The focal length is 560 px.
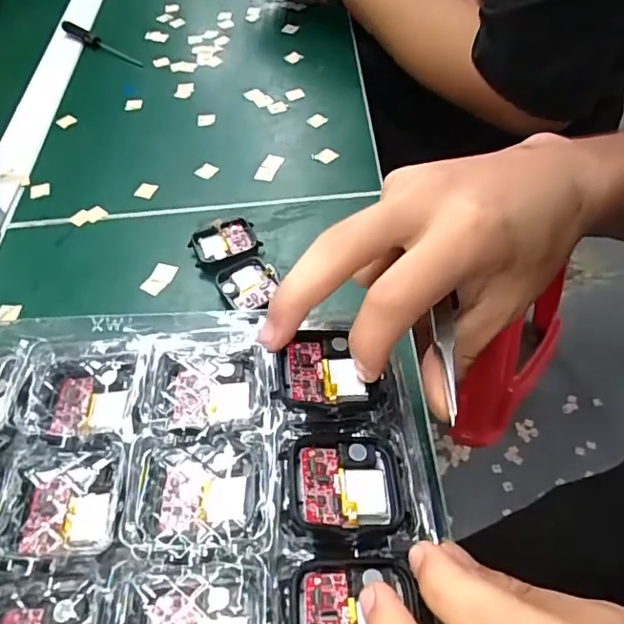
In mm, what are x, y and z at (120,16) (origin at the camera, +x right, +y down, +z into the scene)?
(-223, -344, 648)

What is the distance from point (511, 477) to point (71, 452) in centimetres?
93.5

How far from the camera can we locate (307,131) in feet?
1.626

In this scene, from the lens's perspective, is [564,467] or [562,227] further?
[564,467]

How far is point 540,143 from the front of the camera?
27.2 centimetres

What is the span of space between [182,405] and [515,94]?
0.402 meters

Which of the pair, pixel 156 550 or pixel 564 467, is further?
pixel 564 467

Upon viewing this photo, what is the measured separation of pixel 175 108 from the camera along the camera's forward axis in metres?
0.530

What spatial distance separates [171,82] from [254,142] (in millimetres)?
139

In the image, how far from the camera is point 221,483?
227 millimetres

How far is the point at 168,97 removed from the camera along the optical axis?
542 millimetres

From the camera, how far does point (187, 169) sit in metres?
0.467

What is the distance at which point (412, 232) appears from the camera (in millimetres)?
220

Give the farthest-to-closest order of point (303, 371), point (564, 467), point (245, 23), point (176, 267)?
point (564, 467) → point (245, 23) → point (176, 267) → point (303, 371)

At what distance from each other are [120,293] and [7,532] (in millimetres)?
209

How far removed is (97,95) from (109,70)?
53 mm

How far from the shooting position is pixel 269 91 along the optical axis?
540 millimetres

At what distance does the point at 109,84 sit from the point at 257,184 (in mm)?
236

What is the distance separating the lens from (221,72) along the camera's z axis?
56.4 cm

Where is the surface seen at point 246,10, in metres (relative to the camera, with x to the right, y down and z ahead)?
(-0.077, -0.354, 0.654)

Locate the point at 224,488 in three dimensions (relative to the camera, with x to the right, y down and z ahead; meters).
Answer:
(-0.035, 0.072, 0.226)

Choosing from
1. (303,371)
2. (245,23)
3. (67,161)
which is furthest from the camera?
(245,23)

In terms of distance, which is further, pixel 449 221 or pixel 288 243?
pixel 288 243
